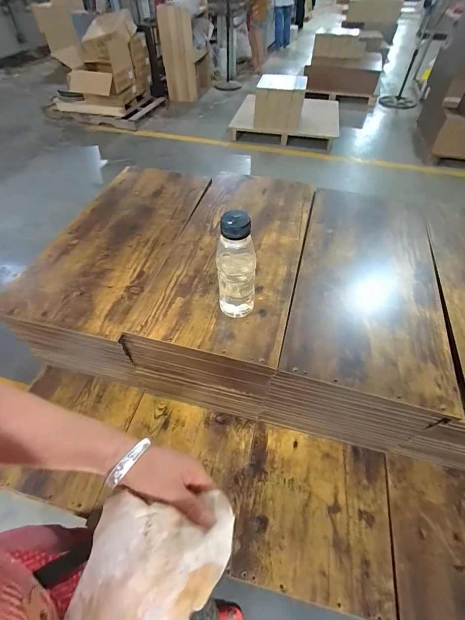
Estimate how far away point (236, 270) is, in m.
0.418
